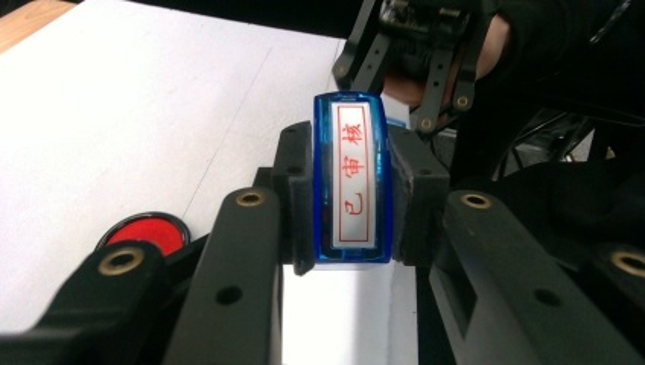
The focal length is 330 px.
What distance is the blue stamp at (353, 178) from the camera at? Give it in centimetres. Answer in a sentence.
Seen from the camera, the blue stamp at (353, 178) lies at a depth of 9.9 cm.

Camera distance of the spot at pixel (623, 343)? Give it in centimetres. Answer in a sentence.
The camera sees the spot at pixel (623, 343) at a depth of 4.6 cm.

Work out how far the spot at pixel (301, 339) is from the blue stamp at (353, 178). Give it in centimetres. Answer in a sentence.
In the real scene, the spot at pixel (301, 339) and the blue stamp at (353, 178) are separated by 17.0 cm, point to point.

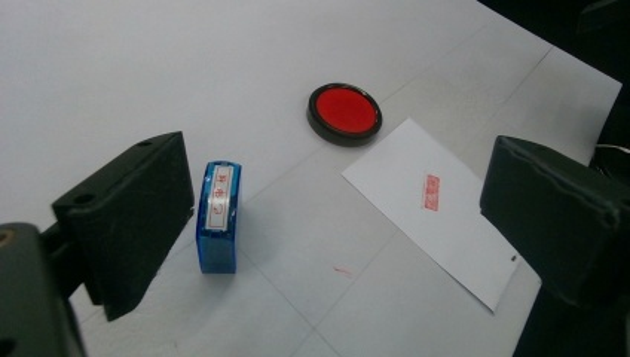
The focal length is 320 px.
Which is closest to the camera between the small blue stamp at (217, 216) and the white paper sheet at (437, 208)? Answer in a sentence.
Between the small blue stamp at (217, 216) and the white paper sheet at (437, 208), the lens is nearest to the small blue stamp.

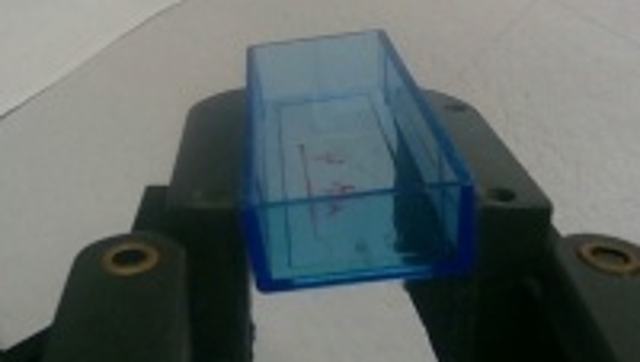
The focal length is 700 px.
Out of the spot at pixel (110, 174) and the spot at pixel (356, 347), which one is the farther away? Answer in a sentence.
Of the spot at pixel (110, 174) and the spot at pixel (356, 347), the one sitting further away is the spot at pixel (110, 174).

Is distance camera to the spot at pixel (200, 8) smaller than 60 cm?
Yes

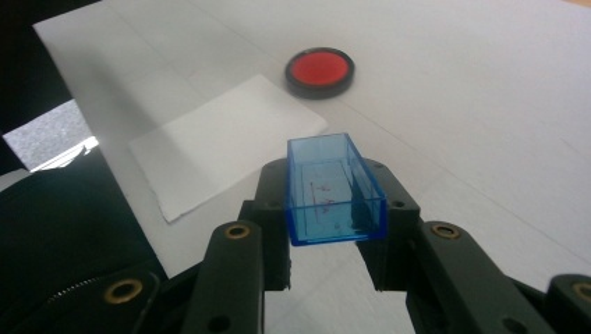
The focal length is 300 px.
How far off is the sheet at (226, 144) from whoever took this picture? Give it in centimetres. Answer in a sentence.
The camera depth at the sheet at (226, 144) is 26.6 cm.

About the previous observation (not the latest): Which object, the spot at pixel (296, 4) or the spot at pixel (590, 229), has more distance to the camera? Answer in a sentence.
Between the spot at pixel (296, 4) and the spot at pixel (590, 229), the object deeper in the scene is the spot at pixel (296, 4).

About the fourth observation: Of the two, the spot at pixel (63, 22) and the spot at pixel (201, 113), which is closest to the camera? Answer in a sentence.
Looking at the spot at pixel (63, 22) and the spot at pixel (201, 113), what sits nearer the lens is the spot at pixel (201, 113).

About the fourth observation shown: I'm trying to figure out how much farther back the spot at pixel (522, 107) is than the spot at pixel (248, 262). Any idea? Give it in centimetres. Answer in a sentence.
The distance from the camera to the spot at pixel (522, 107) exceeds that to the spot at pixel (248, 262) by 19.5 cm.

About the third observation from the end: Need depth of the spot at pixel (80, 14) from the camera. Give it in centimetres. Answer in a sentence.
Relative to the camera, the spot at pixel (80, 14) sits at a depth of 30.2 cm.

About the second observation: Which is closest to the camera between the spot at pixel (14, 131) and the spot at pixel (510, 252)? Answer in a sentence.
Of the two, the spot at pixel (14, 131) and the spot at pixel (510, 252), the one nearest the camera is the spot at pixel (14, 131).

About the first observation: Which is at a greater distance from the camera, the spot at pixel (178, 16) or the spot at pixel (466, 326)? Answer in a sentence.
Comparing the spot at pixel (178, 16) with the spot at pixel (466, 326), the object at greater depth is the spot at pixel (178, 16).

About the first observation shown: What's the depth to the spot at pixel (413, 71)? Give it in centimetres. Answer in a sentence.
Along the camera's viewing axis, the spot at pixel (413, 71) is 22.8 cm out.

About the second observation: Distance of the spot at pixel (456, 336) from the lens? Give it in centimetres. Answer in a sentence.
The camera is separated from the spot at pixel (456, 336) by 21.1 cm.

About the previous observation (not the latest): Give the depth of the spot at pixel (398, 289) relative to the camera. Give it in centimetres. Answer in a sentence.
Seen from the camera, the spot at pixel (398, 289) lies at a depth of 19.3 cm.

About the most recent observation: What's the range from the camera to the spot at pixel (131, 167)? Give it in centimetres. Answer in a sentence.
Looking through the camera, the spot at pixel (131, 167) is about 26.1 cm away.

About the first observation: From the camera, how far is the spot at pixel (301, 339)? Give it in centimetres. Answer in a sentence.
Seen from the camera, the spot at pixel (301, 339) lies at a depth of 22.7 cm.

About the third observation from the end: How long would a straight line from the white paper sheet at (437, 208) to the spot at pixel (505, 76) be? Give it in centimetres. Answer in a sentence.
The spot at pixel (505, 76) lies at a distance from the white paper sheet at (437, 208) of about 25.6 cm.

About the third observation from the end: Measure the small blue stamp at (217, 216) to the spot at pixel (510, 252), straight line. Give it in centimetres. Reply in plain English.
Straight-line distance, the small blue stamp at (217, 216) to the spot at pixel (510, 252): 23.2 cm.

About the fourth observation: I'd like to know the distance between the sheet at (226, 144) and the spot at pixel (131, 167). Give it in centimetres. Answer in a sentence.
The Euclidean distance from the sheet at (226, 144) to the spot at pixel (131, 167) measures 8.4 cm.

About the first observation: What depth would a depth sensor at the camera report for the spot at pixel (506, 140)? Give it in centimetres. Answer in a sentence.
The camera is separated from the spot at pixel (506, 140) by 42.4 cm.

